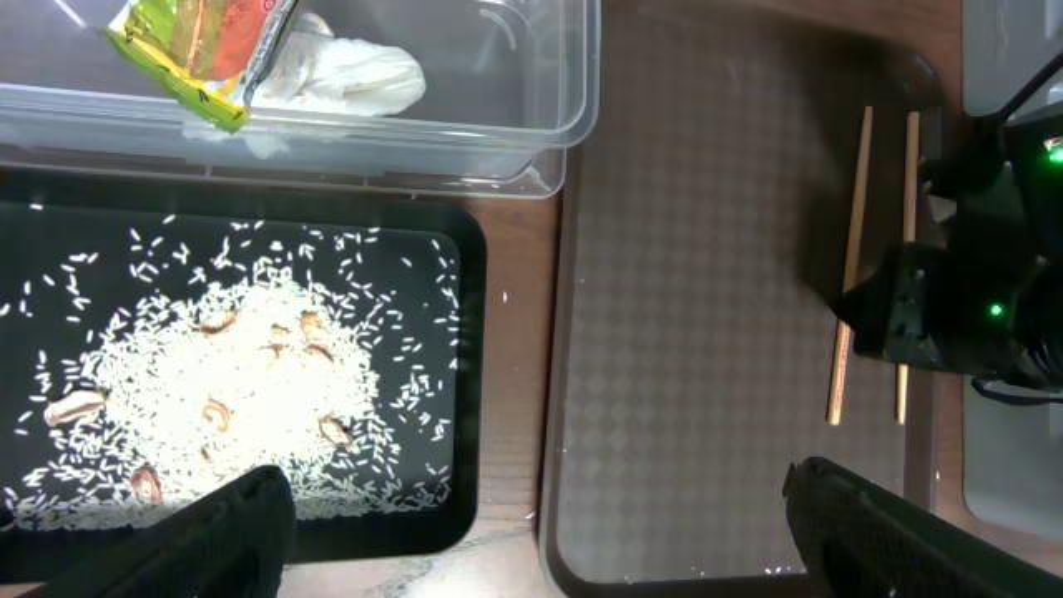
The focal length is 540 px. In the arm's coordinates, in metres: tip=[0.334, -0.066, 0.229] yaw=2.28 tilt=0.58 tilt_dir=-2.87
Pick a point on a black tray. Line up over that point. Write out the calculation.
Black tray: pixel (93, 205)
Spot straight below the gripper: (429, 379)
Offset right in the picture ≈ -0.178 m
Offset up in the picture ≈ 0.093 m
Picture right, in the arm's axes = (cos(yaw), sin(yaw)) = (cos(2.28), sin(2.28)) = (-0.651, 0.759)
Picture up, in the arm's axes = (-sin(yaw), cos(yaw)) = (-0.759, -0.651)
Move = offset right × picture right + offset up × picture up = -0.178 × (-0.651, 0.759) + 0.093 × (-0.759, -0.651) = (0.045, -0.196) m
Goal = tip + move = (0.334, -0.066) + (0.045, -0.196) = (0.379, -0.262) m
Distance to move = √(0.045² + (-0.196)²) = 0.201 m
Lined up already (within 0.02 m)? 0.201 ≥ 0.02, so no
